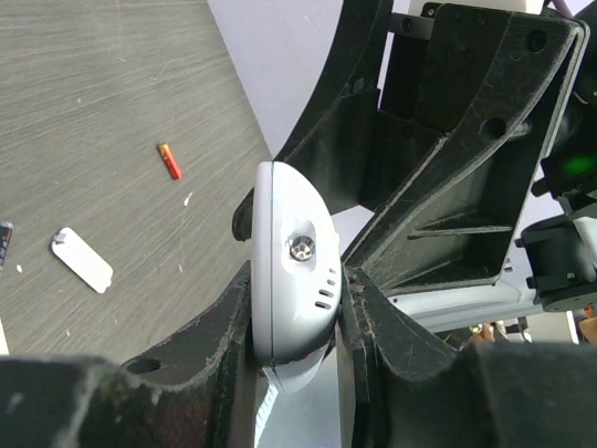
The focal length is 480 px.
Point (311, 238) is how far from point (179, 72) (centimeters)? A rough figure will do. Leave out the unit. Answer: 58
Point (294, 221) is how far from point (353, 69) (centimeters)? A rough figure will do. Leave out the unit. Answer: 12
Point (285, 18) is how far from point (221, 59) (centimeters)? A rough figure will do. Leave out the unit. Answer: 12
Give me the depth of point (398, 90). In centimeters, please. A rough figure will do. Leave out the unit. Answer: 22
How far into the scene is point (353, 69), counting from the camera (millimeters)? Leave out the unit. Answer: 199
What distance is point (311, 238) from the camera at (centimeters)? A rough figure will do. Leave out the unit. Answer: 10
